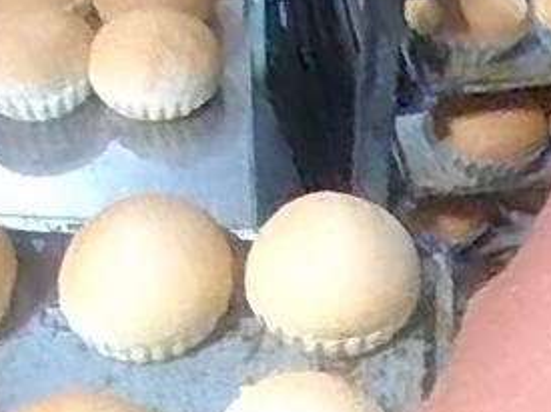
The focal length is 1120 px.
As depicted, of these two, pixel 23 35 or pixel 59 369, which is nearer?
pixel 59 369

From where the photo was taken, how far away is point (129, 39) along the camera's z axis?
0.720m

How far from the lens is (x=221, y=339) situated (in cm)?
58.9

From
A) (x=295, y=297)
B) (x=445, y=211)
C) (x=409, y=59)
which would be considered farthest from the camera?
(x=445, y=211)

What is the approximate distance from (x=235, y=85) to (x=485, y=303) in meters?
0.497

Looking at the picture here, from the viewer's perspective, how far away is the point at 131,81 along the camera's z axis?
708 mm

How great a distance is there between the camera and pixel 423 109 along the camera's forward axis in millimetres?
836

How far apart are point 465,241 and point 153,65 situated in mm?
384

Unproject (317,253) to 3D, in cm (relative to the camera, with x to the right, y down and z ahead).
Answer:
(2.1, 2.4, 56.7)

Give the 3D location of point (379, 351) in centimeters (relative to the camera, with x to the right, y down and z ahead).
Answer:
(5.2, 7.3, 56.6)

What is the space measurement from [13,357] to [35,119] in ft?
0.670

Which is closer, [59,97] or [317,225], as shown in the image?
[317,225]

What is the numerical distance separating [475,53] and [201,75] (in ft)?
0.742

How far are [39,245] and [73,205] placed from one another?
0.268ft

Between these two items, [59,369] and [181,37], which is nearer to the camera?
[59,369]

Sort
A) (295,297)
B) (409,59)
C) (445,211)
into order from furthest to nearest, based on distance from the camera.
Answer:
(445,211), (409,59), (295,297)

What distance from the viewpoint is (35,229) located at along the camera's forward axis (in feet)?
2.138

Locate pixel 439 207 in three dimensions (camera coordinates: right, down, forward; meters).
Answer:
(0.137, 0.001, 0.940)

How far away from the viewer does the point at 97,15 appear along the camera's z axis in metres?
0.800

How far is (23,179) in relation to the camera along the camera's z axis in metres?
0.711

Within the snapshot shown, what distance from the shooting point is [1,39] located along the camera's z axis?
2.524 feet

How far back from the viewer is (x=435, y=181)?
0.890m
